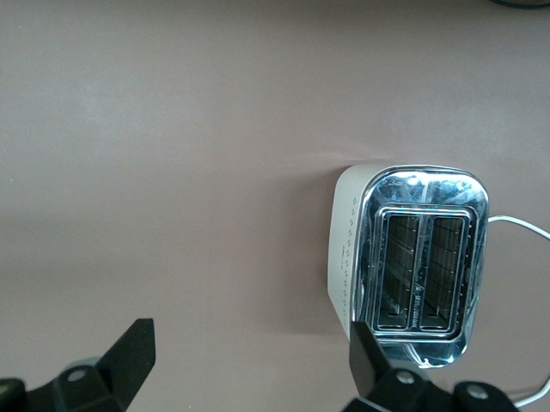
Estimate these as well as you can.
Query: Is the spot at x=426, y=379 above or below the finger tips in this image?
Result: The spot at x=426, y=379 appears below the finger tips in the image.
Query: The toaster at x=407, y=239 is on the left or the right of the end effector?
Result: Right, I think.
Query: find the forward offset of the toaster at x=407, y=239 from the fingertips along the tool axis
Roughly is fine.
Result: Approx. 23 centimeters.
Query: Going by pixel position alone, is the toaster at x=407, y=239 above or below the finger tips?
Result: In the camera image, the toaster at x=407, y=239 is above the finger tips.
